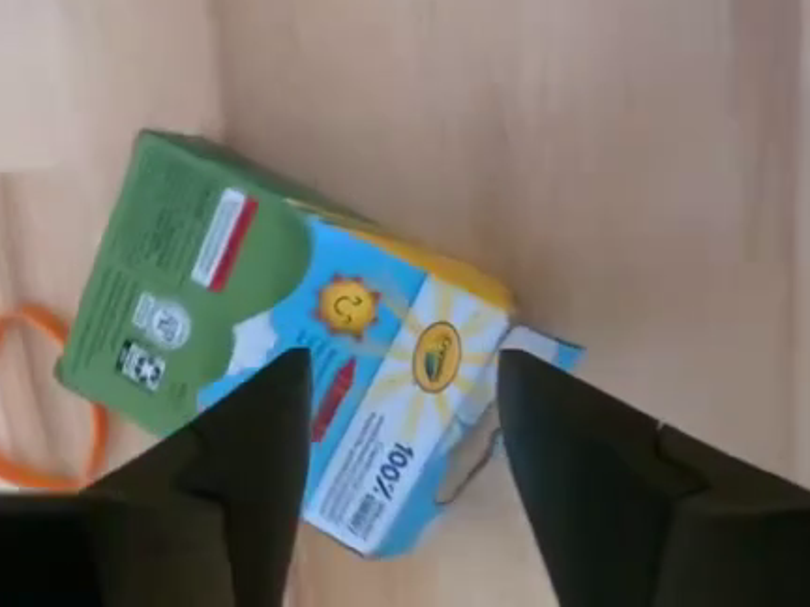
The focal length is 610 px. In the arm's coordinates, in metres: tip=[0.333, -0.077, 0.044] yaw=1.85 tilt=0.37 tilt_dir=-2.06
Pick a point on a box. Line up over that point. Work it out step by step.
Box: at (242, 272)
Spot straight below the gripper: (429, 353)
Offset right in the picture ~ -0.043 m
Offset up in the picture ~ 0.017 m
Picture right, in the arm's axes = (cos(yaw), sin(yaw)) = (cos(1.85), sin(1.85)) = (-0.276, 0.961)
Picture up, in the arm's axes = (-sin(yaw), cos(yaw)) = (-0.961, -0.276)
Move = offset right * picture right + offset up * picture up = -0.043 * (-0.276, 0.961) + 0.017 * (-0.961, -0.276) = (-0.004, -0.046) m
Goal = tip + move = (0.333, -0.077) + (-0.004, -0.046) = (0.329, -0.123) m
Length of the move = sqrt((-0.004)**2 + (-0.046)**2) = 0.046 m
Lined up before moving (within 0.02 m)? 0.046 >= 0.02, so no
